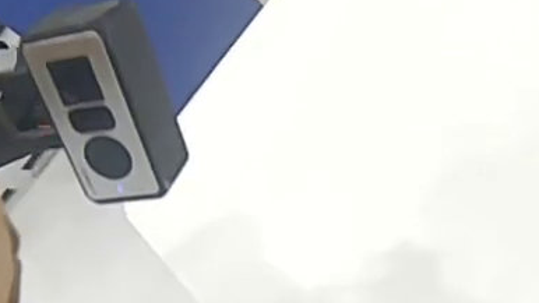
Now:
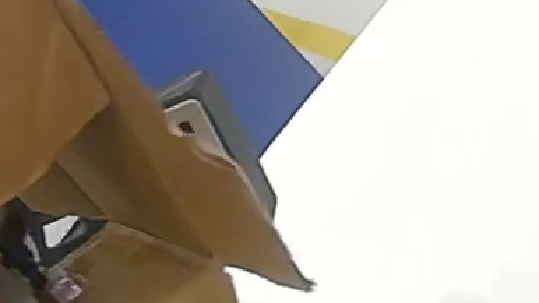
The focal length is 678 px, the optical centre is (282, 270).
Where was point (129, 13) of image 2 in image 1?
out of view
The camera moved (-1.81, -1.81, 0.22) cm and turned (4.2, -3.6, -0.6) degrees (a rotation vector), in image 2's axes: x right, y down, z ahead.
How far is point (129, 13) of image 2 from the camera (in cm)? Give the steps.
Match in image 1: out of view, so can't triangulate
Depth by eye: about 135.5 cm
